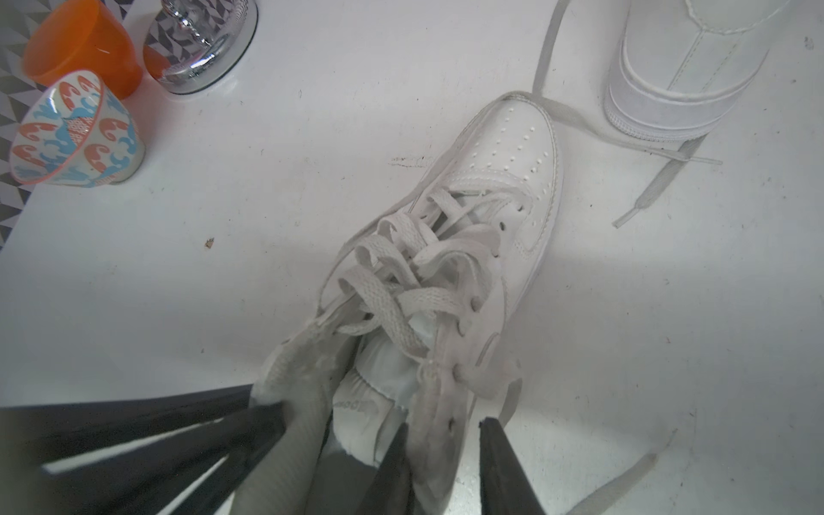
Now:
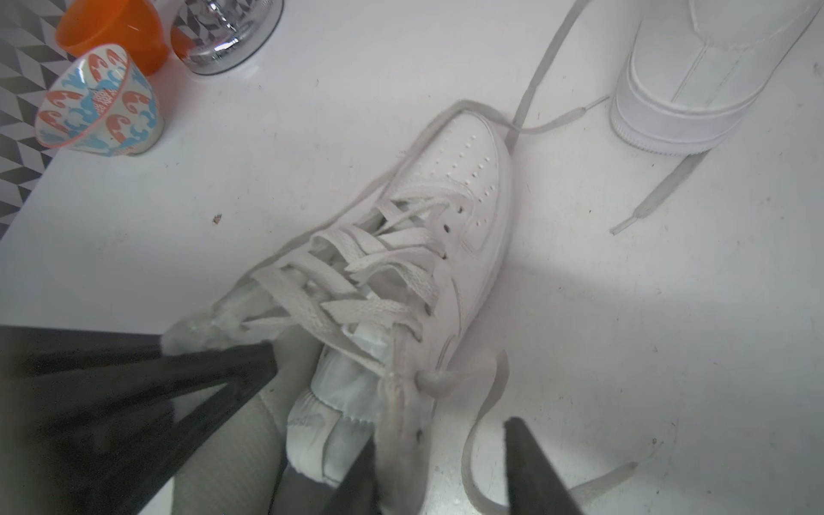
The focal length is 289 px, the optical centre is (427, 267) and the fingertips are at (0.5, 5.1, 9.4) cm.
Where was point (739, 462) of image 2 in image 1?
[760, 446]
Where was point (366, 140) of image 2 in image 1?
[357, 149]
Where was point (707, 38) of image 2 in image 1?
[703, 24]
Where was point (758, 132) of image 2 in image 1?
[755, 111]
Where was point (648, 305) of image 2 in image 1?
[657, 296]
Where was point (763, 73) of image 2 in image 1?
[758, 54]
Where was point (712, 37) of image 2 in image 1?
[708, 22]
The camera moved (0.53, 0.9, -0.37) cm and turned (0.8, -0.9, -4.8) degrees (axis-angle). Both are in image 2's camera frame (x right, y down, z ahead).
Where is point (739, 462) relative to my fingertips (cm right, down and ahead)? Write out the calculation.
Match in image 1: (760, 446)
Lens distortion: small, but non-square pixels can throw off triangulation
Depth ≈ 14.3 cm
Right of the camera ≈ 15.5 cm
Down from the camera ≈ 9.1 cm
From the fingertips = (right, down, depth) - fingertips = (15.5, 9.1, 14.3) - (0.5, 5.1, 9.4) = (15.0, 4.0, 4.9) cm
Would closing now pinch that exact spot? no
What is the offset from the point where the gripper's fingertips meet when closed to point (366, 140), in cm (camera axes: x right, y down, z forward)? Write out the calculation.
Match in image 1: (357, 149)
Lens distortion: small
Corrected for the turn = (357, 149) rotated by (-0.8, 0.9, 4.8) degrees = (372, 149)
Parallax in y = 149 - 140 = 9 px, too small to triangulate
Depth ≈ 25.7 cm
Right of the camera ≈ -5.5 cm
Down from the camera ≈ -10.6 cm
From the fingertips = (right, down, depth) - fingertips = (-5.5, -10.6, 25.7) - (0.5, 5.1, 9.4) = (-6.0, -15.7, 16.3) cm
Would closing now pinch that exact spot? no
